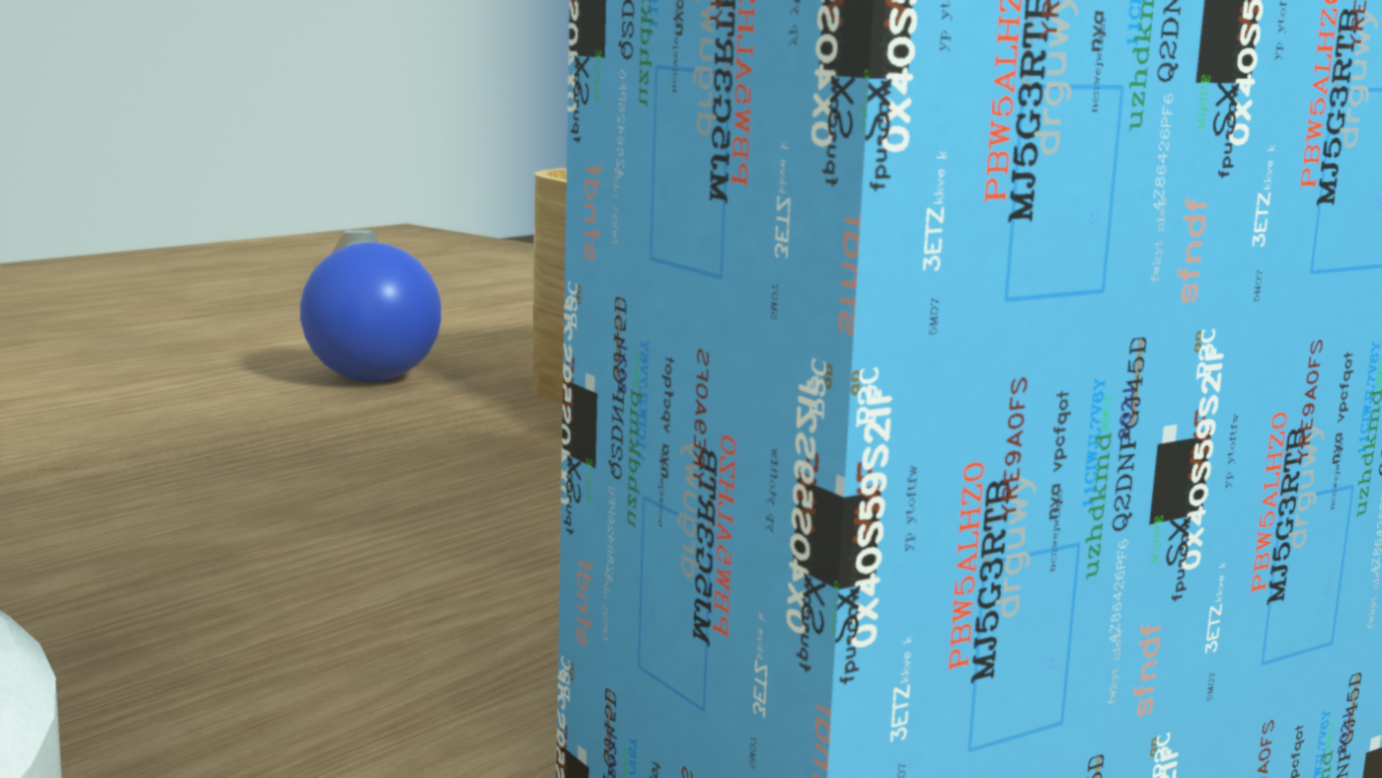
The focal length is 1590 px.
how much behind the spot at pixel x=1233, y=586 is the ball at pixel x=370, y=312
[a] 26.0 cm [b] 38.1 cm
[a]
Can you see whether the spot at pixel x=524, y=372 or the spot at pixel x=597, y=556 is farther from the camera?
[a] the spot at pixel x=597, y=556 [b] the spot at pixel x=524, y=372
[b]
Depth-wise, the spot at pixel x=562, y=173 or the spot at pixel x=422, y=254: which comes first?
[a] the spot at pixel x=562, y=173 [b] the spot at pixel x=422, y=254
[a]
If I'm looking through this camera, how far away is the spot at pixel x=1340, y=471?
[a] 38.4 cm [b] 21.5 cm
[b]
distance camera the spot at pixel x=619, y=583
[a] 20.8 cm [b] 10.4 cm [c] 29.5 cm [d] 14.7 cm
[a]
